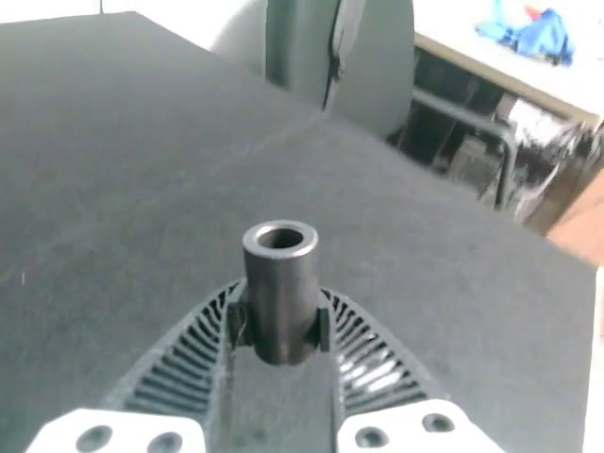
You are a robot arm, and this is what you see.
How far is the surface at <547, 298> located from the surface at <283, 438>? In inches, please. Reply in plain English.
Straight line: 9.2 inches.
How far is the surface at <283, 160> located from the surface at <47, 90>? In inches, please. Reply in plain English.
Straight line: 7.9 inches.
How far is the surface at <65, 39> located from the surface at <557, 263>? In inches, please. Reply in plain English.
Straight line: 19.6 inches.
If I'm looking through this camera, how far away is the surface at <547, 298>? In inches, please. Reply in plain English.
Roughly 12.8 inches.
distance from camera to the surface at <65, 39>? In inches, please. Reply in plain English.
Estimated at 16.6 inches.
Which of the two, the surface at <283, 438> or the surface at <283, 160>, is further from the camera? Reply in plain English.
Probably the surface at <283, 160>.
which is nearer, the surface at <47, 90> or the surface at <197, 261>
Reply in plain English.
The surface at <197, 261> is in front.
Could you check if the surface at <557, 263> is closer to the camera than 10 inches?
No.
